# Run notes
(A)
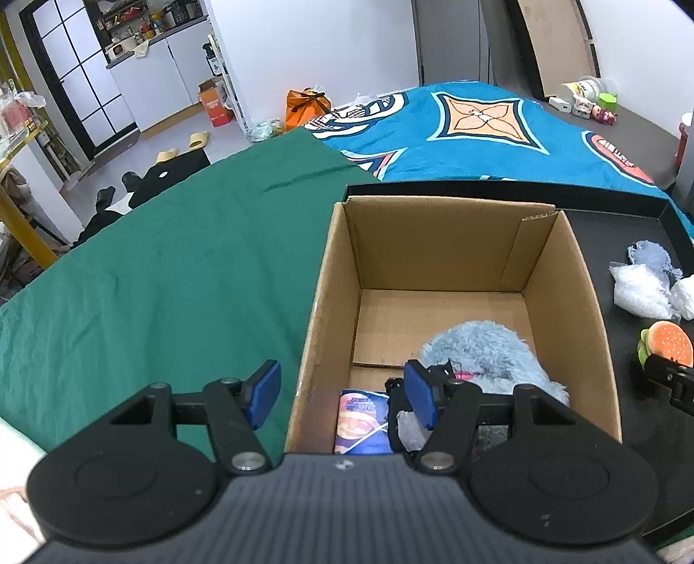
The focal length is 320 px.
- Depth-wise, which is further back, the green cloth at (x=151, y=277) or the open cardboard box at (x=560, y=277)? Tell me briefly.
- The green cloth is the farther one.
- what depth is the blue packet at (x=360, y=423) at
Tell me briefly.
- 17.0 cm or so.
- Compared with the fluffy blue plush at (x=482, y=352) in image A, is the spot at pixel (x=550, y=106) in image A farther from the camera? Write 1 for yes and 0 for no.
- 1
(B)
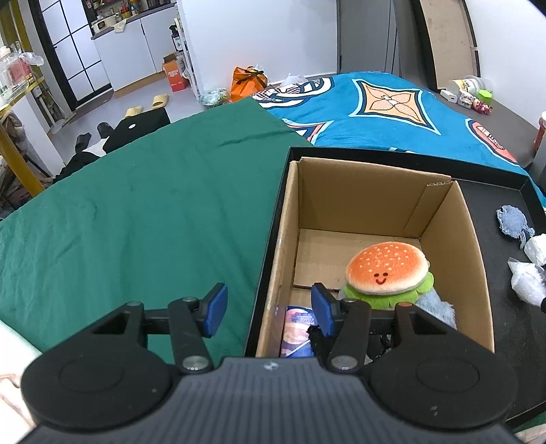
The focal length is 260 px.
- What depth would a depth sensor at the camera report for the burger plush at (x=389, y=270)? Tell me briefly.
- It's 13.9 cm away.
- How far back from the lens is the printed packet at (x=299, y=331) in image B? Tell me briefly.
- Its depth is about 17.5 cm.
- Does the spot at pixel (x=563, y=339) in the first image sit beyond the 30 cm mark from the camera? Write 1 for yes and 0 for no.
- 0
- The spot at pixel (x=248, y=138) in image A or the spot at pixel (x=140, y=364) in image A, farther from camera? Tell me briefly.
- The spot at pixel (x=248, y=138) in image A is the more distant one.
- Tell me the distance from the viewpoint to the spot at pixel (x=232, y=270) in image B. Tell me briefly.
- About 26.3 cm.
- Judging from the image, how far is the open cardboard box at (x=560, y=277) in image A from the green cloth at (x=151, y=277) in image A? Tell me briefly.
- Close to 41.5 cm.
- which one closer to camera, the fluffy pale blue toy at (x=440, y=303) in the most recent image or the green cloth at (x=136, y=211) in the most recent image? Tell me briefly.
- The fluffy pale blue toy is the nearer one.
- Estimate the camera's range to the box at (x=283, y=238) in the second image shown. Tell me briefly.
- The depth is 15.6 cm.
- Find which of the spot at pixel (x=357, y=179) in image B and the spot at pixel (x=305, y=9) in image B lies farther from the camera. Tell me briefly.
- The spot at pixel (x=305, y=9) in image B sits farther back.
